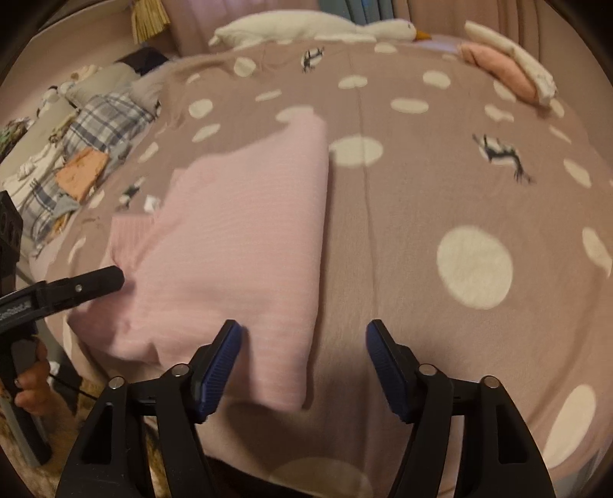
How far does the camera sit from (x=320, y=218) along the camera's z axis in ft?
0.526

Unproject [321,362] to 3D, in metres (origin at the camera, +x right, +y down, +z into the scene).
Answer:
(0.009, 0.058, 0.130)

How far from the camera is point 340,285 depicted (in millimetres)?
156

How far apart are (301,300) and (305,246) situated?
3.5 centimetres

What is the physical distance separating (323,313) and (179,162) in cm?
37.7

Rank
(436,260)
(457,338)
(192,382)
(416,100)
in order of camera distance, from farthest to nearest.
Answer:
(416,100) > (436,260) > (457,338) > (192,382)

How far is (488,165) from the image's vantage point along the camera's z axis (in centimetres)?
19.6

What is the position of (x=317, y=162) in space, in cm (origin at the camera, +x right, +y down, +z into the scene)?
(1.0, -8.3, 18.2)

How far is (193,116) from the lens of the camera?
1.612ft

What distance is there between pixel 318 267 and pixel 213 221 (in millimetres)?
89

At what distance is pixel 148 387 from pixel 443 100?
52.8cm

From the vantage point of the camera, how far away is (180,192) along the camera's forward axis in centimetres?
20.6

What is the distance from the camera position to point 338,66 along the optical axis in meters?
0.434

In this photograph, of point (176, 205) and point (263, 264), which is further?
point (176, 205)

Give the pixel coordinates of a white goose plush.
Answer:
[306, 26]

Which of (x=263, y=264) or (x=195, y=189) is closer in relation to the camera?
(x=263, y=264)

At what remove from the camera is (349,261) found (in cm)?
16.5

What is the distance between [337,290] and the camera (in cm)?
15.4
